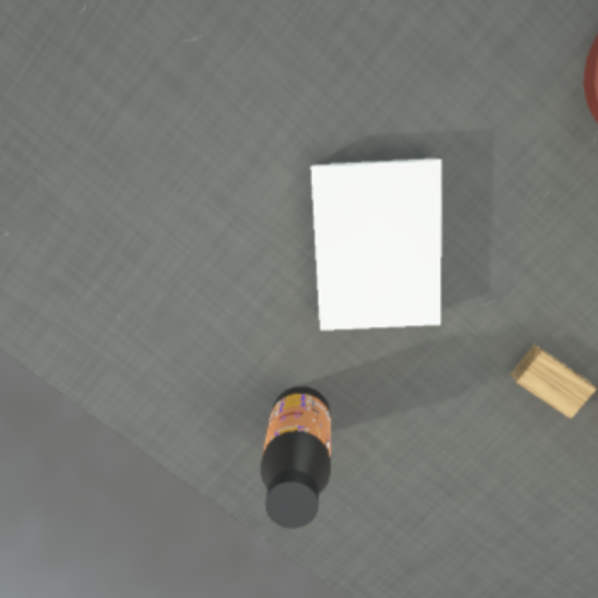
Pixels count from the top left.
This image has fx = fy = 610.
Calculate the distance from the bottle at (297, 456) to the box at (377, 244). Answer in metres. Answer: 0.142
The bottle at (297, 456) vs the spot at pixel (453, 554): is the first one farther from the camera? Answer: no
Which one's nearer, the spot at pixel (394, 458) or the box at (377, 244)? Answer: box at (377, 244)
